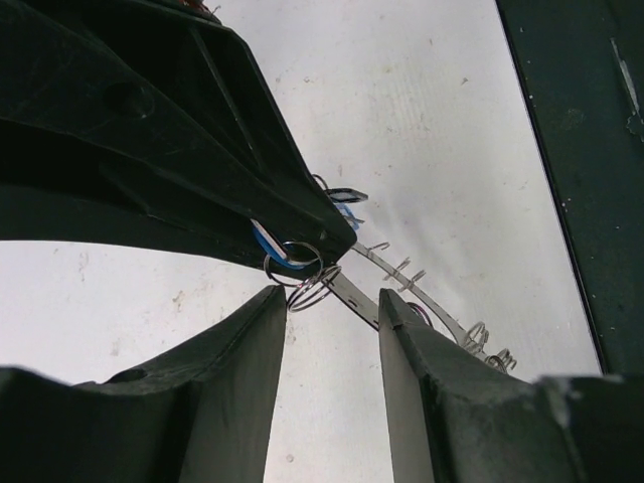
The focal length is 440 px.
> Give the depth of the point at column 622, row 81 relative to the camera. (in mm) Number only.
291
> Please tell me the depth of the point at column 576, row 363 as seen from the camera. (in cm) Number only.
27.5
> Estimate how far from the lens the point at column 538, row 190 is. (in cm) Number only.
30.5
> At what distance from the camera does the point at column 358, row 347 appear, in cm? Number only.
34.6
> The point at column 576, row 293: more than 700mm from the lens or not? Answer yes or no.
no
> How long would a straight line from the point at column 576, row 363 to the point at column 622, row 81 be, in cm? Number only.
19.8
